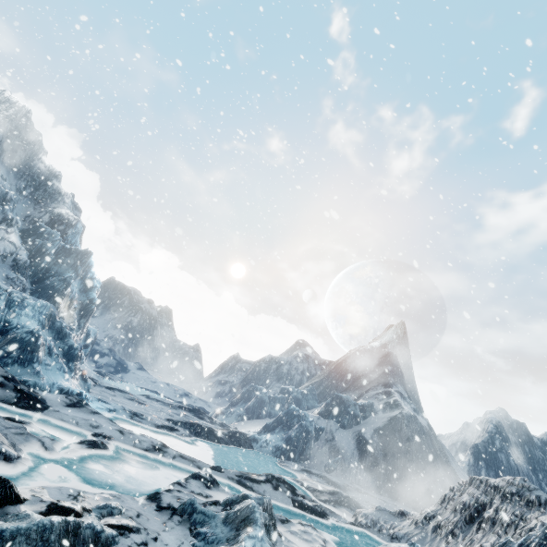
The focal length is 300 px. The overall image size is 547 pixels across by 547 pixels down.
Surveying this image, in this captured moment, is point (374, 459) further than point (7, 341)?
Yes

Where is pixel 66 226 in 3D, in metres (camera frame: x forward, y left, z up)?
(41.09, 28.34, 6.39)

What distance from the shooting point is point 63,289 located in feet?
115

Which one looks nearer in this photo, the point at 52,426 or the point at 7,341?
the point at 52,426

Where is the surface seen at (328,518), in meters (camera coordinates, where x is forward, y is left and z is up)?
(15.64, -2.93, -12.93)

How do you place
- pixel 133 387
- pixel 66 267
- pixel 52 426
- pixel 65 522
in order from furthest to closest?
pixel 133 387
pixel 66 267
pixel 52 426
pixel 65 522

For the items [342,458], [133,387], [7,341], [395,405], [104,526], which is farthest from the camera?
[133,387]

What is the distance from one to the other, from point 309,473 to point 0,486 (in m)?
28.7

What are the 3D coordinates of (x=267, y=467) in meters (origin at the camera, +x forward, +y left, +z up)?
(26.44, 0.47, -17.31)

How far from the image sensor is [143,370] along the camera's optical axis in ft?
238

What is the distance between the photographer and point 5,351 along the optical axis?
18.5 metres

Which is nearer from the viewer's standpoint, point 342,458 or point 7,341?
point 7,341

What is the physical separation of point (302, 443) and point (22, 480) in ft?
111

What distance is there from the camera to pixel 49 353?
2164cm

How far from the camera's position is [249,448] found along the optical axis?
32.0 meters

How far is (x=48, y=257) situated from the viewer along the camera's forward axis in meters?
36.3

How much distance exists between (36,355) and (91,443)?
11230 mm

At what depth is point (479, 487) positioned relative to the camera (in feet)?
54.5

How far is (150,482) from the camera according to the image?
12.0m

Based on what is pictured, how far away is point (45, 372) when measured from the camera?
1997 centimetres

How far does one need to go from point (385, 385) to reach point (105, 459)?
51.4m

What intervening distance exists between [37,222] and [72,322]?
46.3 ft

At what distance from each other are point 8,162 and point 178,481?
46936 mm
